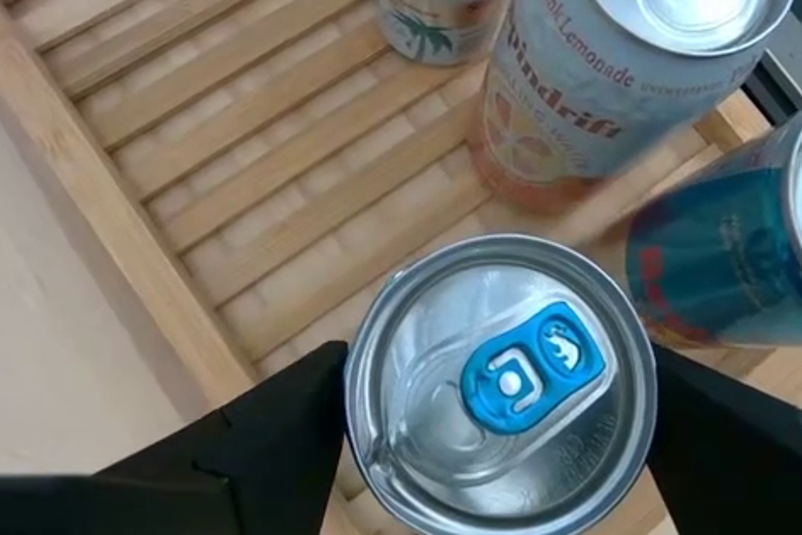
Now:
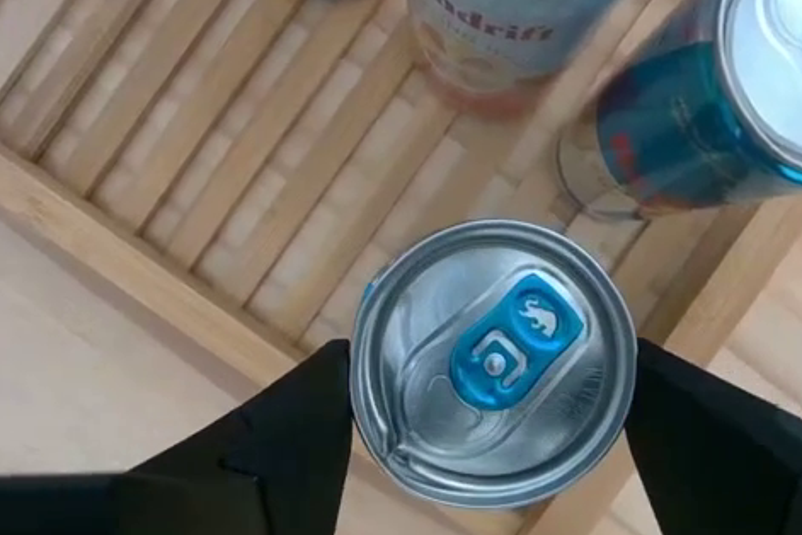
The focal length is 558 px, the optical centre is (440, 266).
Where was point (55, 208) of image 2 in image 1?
[74, 147]
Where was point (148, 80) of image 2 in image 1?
[214, 69]
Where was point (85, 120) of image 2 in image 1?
[140, 82]
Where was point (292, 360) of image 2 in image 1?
[249, 377]
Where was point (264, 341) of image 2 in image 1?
[228, 350]
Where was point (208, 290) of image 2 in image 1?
[189, 280]
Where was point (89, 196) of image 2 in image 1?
[111, 151]
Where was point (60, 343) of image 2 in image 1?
[12, 281]
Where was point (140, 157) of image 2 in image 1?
[176, 133]
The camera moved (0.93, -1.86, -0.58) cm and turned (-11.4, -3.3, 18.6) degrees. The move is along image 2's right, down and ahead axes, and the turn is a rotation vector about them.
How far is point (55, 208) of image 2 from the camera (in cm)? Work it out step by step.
Match in image 1: (74, 147)
Lens distortion: small
With the camera's turn undone = (74, 147) rotated by (11.4, 3.3, -18.6) degrees = (68, 156)
Disparity in y = 156 - 208 = -52 px
Pixels from centre = 156 - 266 = -110 px
Depth = (focal length * move down - pixels from centre * move ahead) / disparity = (558 * (-1.86) - (-110) * (-0.58)) / (-52) = (-1037.88 - 63.8) / (-52) = -1101.68 / (-52) = 21.2 cm
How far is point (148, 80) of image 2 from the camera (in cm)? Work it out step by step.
Match in image 1: (214, 69)
Lens distortion: small
With the camera's turn undone = (214, 69) rotated by (11.4, 3.3, -18.6) degrees = (162, 28)
Disparity in y = 28 - 80 = -52 px
Pixels from centre = 28 - 266 = -238 px
Depth = (focal length * move down - pixels from centre * move ahead) / disparity = (558 * (-1.86) - (-238) * (-0.58)) / (-52) = (-1037.88 - 138.04) / (-52) = -1175.92 / (-52) = 22.6 cm
